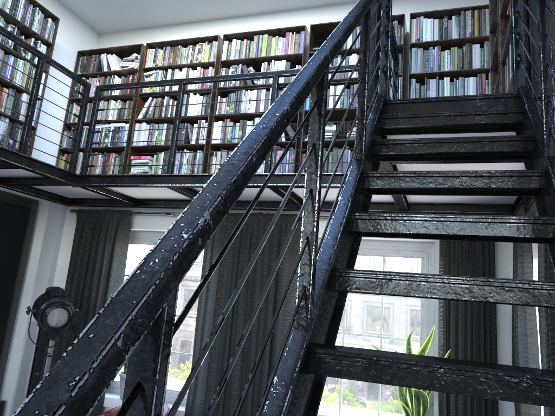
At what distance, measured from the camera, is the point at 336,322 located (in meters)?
1.22

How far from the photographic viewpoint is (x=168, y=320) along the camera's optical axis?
474 millimetres

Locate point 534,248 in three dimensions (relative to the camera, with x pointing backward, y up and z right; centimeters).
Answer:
(-338, -42, 181)

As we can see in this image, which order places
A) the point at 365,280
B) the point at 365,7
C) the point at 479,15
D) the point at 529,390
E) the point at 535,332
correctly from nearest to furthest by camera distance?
the point at 529,390
the point at 365,280
the point at 365,7
the point at 535,332
the point at 479,15

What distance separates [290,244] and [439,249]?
1.24 m

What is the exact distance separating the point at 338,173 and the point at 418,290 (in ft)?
7.40

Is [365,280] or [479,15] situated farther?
[479,15]

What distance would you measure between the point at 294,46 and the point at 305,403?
3943 millimetres

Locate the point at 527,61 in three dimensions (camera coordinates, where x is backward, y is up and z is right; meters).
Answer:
(-2.07, 0.55, 1.08)

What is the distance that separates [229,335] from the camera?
418cm

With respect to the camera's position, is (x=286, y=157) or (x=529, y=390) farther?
(x=286, y=157)

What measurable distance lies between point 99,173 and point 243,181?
4.61 metres

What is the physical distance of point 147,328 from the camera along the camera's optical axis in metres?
0.44

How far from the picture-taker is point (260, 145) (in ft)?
2.31

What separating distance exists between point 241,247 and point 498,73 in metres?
2.58

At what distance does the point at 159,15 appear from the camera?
523 cm

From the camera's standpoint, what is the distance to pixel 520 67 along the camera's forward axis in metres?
2.02

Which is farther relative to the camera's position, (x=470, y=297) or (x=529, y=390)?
(x=470, y=297)

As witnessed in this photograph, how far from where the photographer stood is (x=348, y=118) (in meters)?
4.36

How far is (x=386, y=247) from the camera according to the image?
418 cm

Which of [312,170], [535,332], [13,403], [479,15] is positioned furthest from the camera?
[13,403]

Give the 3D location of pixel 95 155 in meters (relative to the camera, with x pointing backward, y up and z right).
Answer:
(-4.13, 0.29, -1.56)

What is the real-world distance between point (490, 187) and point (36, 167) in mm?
3384
